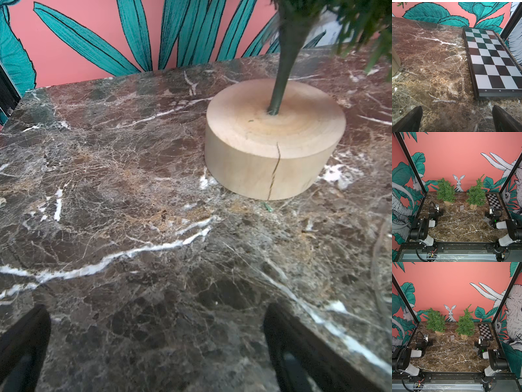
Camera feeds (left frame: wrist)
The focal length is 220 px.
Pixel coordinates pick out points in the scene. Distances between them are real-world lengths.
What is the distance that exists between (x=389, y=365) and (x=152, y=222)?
165 mm

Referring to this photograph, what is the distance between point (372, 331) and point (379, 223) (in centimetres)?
7.9

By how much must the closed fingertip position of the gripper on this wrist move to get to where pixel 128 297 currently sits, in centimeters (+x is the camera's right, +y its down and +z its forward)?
(-3.2, 2.2, 6.2)

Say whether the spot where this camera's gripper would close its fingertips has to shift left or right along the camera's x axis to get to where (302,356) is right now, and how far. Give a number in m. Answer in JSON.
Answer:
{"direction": "right", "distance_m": 0.051}

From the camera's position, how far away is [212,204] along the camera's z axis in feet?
0.68

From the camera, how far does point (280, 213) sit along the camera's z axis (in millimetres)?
202

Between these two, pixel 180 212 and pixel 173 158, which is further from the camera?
pixel 173 158

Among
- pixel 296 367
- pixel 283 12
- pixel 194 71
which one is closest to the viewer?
pixel 296 367

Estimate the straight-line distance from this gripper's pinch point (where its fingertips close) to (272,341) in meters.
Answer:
0.05

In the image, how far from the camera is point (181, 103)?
0.30m

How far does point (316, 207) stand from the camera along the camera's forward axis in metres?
0.21

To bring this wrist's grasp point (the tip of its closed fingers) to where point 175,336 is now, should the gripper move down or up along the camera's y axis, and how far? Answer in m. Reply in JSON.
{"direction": "down", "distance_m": 0.038}

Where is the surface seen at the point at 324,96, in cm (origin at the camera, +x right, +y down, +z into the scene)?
(10.8, -8.1, 21.3)

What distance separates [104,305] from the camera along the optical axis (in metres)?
0.15

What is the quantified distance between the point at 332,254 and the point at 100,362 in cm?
17.6

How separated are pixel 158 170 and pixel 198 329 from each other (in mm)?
142

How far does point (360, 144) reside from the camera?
0.25 metres

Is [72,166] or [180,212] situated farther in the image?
[72,166]

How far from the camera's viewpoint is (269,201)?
0.21m

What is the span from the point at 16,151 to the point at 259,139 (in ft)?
0.95

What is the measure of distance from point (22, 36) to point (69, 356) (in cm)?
42.6

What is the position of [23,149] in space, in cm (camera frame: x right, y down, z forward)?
(-22.6, -5.7, 25.0)

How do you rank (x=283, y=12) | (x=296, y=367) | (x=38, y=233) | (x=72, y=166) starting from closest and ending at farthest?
(x=296, y=367) → (x=283, y=12) → (x=38, y=233) → (x=72, y=166)

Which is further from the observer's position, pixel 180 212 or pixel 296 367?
pixel 180 212

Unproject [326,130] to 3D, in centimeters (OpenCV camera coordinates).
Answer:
(9.6, -4.7, 18.8)

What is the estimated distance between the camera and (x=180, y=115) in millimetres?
286

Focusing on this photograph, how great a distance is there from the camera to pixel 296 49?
0.521 ft
